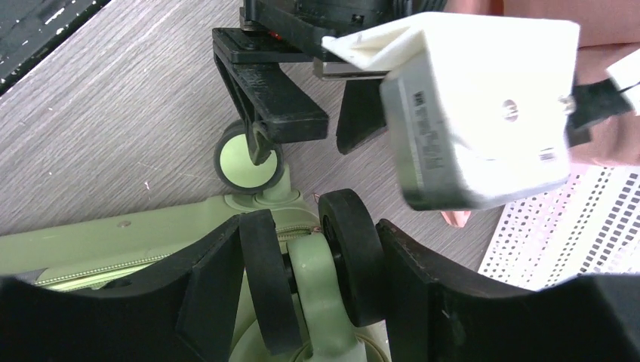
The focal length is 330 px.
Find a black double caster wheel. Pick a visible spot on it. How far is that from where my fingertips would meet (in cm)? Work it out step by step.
Where the fingertips would meet: pixel (309, 224), depth ≈ 14.9 cm
Black double caster wheel: pixel (247, 177), depth ≈ 26.4 cm
Forward = object depth − fingertip depth = 26.4 − 14.9 = 11.5 cm
Right of the fingertips ≈ -5.2 cm
Down from the fingertips ≈ -2.4 cm
Distance = √(forward² + right² + down²) = √(11.5² + (-5.2)² + (-2.4)²) = 12.8 cm
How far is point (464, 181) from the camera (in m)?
0.082
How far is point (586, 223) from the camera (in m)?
0.481
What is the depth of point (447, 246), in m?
0.429
